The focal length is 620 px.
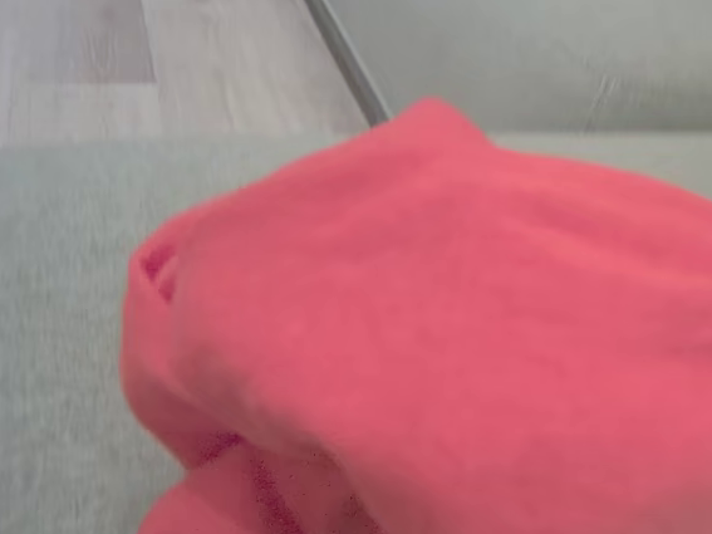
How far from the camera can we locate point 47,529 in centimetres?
15.7

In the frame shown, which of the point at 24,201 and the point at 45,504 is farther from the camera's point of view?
the point at 24,201

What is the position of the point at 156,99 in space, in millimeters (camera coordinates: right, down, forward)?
(-277, -238, 1028)

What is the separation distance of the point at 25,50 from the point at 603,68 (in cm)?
93.4

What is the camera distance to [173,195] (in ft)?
0.87

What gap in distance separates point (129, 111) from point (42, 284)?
2.741 feet

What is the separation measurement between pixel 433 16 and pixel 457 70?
8.3 centimetres

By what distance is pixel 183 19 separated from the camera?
1236 millimetres

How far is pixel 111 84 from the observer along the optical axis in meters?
1.05

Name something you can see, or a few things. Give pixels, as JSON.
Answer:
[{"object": "garment", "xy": [571, 420]}]

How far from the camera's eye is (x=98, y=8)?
1.23 metres

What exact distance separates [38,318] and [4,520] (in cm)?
6.7

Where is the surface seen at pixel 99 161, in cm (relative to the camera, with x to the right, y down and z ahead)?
(-9.9, -4.1, 28.8)

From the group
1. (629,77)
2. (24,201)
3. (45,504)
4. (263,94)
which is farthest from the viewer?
(263,94)

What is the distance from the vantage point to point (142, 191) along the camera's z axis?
0.27 metres

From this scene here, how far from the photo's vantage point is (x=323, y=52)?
1199 millimetres

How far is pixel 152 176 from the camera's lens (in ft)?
0.91
